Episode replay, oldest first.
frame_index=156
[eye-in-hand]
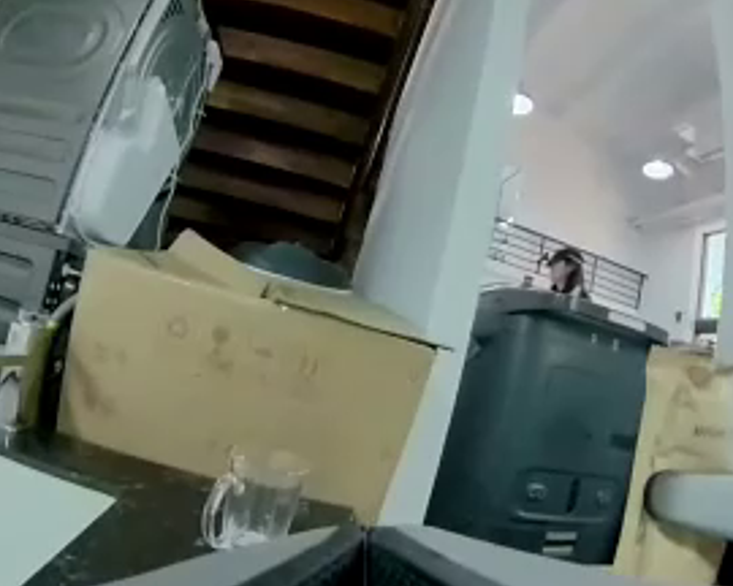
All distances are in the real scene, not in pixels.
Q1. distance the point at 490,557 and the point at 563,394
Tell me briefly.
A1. About 98.4 centimetres, straight-line.

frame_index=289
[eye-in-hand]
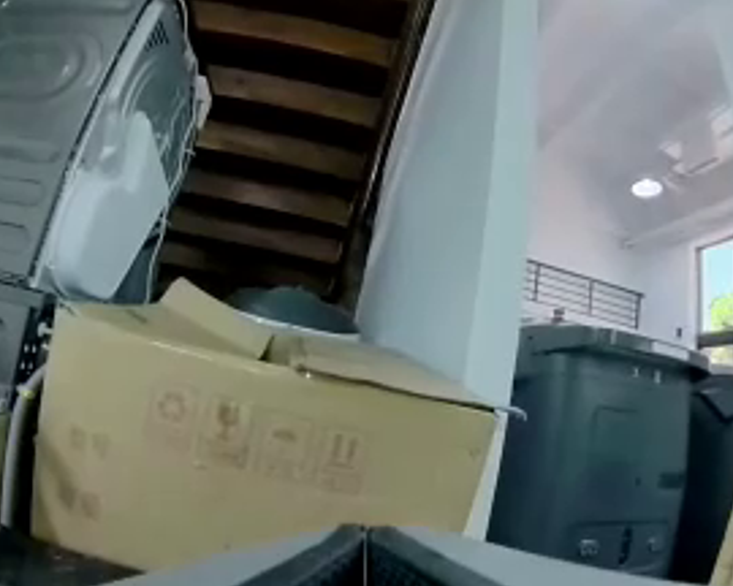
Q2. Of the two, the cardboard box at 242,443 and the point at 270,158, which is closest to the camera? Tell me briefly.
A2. The cardboard box at 242,443 is nearer.

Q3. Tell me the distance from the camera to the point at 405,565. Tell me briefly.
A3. 7.9 centimetres.

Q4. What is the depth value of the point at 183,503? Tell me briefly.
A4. Roughly 38.3 centimetres.

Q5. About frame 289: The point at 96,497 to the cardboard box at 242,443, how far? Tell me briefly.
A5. Just about 19.4 centimetres.

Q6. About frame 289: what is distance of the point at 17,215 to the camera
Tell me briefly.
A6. 65.8 centimetres.

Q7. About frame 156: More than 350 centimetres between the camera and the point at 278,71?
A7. No.

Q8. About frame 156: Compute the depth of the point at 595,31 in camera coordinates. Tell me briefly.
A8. The point at 595,31 sits about 273.0 centimetres away.

